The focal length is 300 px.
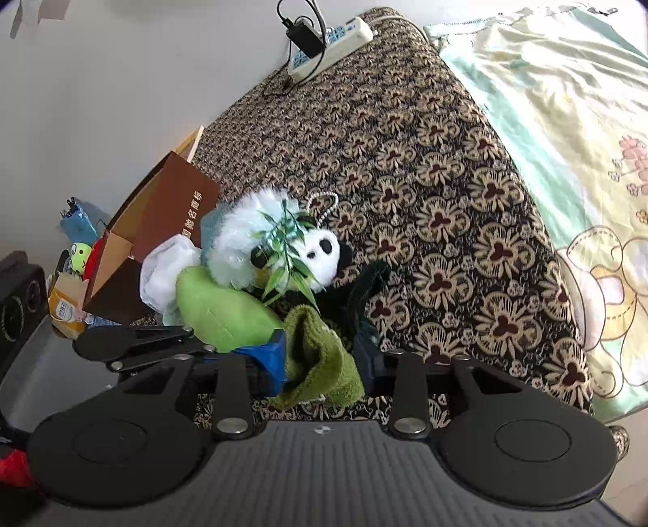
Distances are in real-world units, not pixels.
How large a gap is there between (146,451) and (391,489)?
0.156ft

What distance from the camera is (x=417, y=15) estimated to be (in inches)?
18.97

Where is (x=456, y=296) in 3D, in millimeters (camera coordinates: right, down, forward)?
(88, 21, 186)

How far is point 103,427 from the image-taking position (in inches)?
1.83

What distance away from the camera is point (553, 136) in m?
0.28

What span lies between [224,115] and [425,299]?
719mm

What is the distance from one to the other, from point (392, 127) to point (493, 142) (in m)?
0.11

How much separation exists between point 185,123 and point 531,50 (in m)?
0.86

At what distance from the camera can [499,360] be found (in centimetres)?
15.3

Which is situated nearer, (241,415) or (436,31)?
(241,415)

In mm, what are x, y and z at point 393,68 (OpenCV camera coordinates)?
(94, -261, 335)

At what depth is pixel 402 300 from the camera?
0.21 metres

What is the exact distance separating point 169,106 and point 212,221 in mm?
605

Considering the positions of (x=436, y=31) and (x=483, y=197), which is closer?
(x=483, y=197)

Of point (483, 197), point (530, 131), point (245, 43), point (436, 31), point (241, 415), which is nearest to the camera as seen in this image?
point (241, 415)

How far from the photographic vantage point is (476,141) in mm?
221

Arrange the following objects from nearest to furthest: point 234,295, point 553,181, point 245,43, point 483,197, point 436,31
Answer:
point 483,197, point 234,295, point 553,181, point 436,31, point 245,43

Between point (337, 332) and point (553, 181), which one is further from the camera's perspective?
point (553, 181)

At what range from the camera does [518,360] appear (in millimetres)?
145

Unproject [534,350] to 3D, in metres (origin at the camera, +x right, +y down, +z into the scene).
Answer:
(0.124, 0.051, 0.141)

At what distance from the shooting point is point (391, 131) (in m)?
0.29

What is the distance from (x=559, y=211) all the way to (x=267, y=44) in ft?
2.22

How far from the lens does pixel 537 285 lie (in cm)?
15.4
